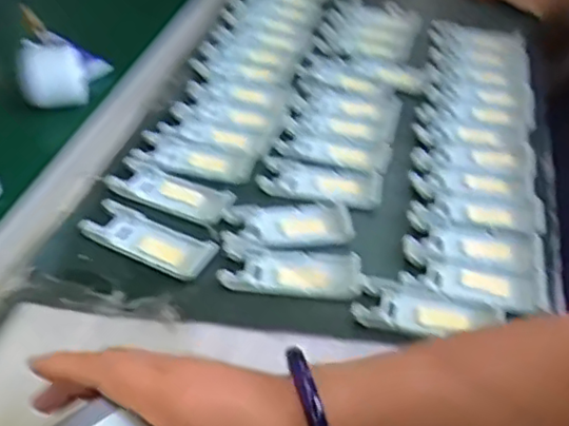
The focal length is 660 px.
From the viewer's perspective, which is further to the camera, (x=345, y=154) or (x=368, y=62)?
(x=368, y=62)

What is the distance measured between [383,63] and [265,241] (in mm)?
323

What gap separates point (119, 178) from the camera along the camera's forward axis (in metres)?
0.581

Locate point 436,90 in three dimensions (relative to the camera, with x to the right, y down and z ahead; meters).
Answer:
(0.166, -0.134, 0.711)

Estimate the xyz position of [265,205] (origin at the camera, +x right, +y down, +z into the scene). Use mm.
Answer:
(-17, -7, 579)

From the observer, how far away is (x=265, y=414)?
0.353m

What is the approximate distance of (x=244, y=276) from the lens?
503mm

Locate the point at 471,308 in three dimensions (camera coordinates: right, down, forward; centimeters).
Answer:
(13.9, 7.0, 49.4)

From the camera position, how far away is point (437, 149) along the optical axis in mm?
634

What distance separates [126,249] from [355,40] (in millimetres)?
417

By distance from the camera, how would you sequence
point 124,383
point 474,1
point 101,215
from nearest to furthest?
point 124,383 < point 101,215 < point 474,1

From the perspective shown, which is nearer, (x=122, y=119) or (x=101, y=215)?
(x=101, y=215)

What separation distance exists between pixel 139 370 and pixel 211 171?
28.6 centimetres

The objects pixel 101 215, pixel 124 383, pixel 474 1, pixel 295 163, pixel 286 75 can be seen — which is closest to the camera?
pixel 124 383

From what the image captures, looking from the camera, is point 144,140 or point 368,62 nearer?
point 144,140

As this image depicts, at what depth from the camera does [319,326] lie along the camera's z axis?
0.502 metres

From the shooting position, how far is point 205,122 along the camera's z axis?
0.659 m

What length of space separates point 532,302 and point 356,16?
0.478m

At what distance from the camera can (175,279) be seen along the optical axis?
51.2 centimetres

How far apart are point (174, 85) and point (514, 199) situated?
366 mm

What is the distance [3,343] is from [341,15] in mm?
585

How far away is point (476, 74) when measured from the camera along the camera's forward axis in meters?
0.744

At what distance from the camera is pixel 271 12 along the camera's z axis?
2.741ft
